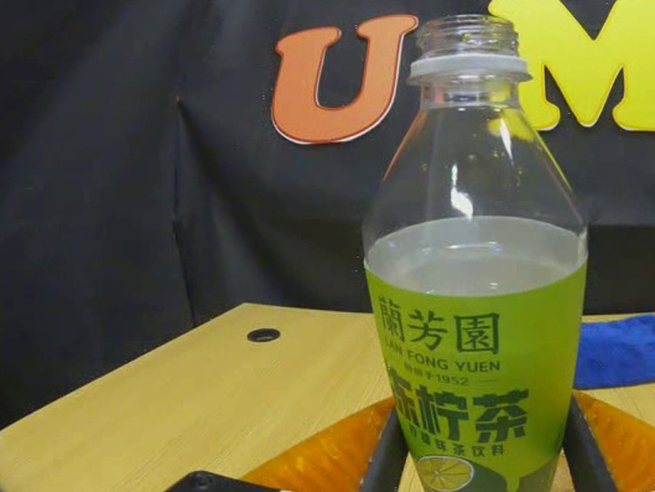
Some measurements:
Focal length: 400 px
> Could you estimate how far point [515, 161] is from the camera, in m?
0.083 metres.
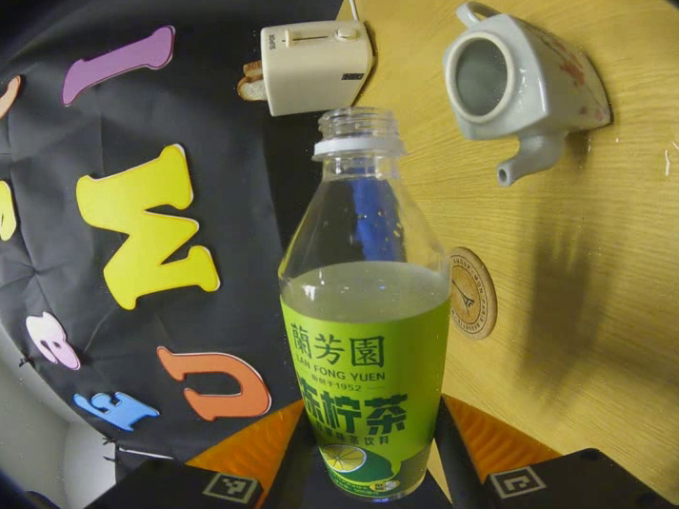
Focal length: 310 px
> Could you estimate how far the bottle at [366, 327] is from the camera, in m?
0.082 metres.
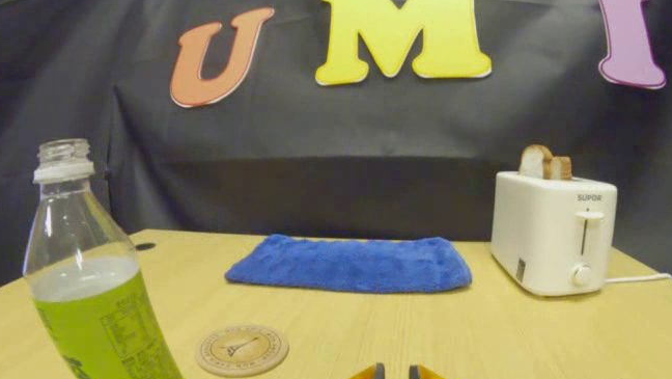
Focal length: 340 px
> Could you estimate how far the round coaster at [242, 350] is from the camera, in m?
0.263 metres.
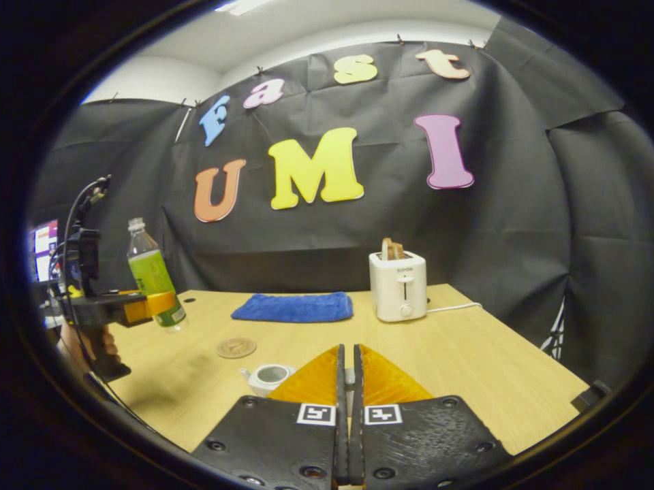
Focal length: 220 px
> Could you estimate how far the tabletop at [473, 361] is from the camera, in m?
0.246 metres.
